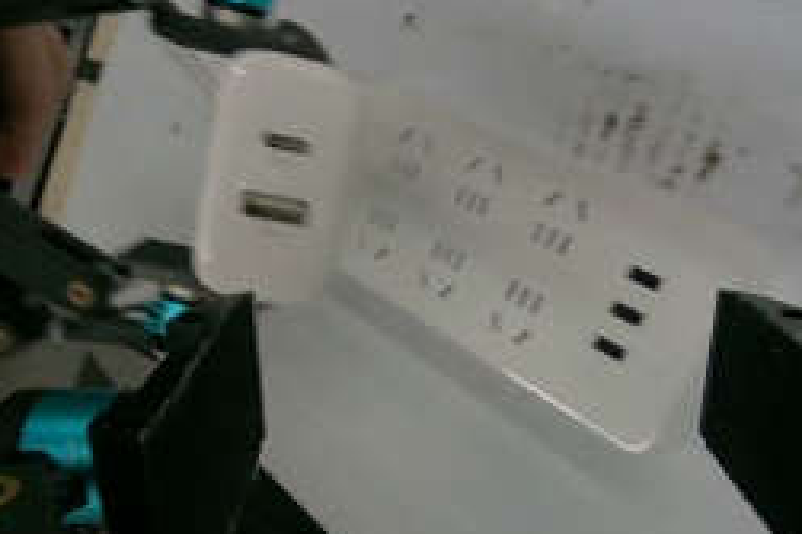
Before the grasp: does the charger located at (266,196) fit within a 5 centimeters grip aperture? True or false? true
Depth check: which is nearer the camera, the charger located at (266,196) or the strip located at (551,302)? the charger
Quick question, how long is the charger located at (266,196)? 4.7 centimeters
